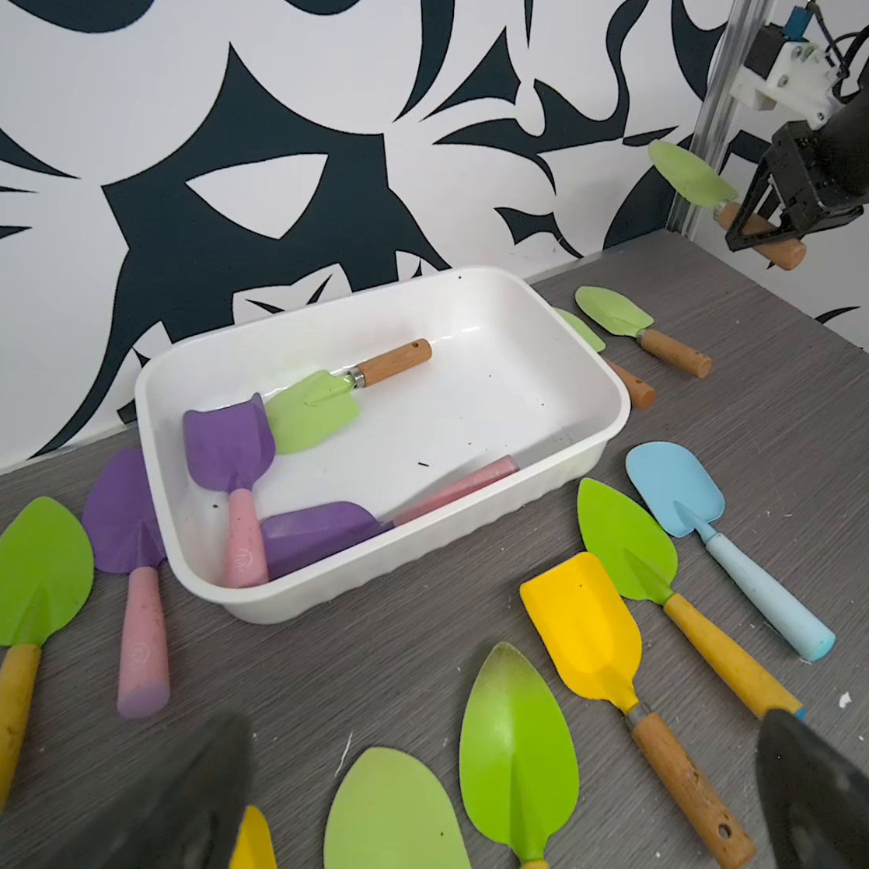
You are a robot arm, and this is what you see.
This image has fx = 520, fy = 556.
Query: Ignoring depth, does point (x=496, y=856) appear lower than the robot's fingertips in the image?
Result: yes
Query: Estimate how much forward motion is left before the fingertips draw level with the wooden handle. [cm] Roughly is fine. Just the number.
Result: 43
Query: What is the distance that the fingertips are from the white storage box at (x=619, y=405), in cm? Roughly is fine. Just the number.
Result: 36
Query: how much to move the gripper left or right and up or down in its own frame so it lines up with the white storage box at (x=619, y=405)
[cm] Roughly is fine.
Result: 10 right, then 8 down
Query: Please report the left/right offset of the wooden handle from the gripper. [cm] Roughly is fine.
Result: 9 left
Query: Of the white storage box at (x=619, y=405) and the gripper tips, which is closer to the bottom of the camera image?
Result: the gripper tips
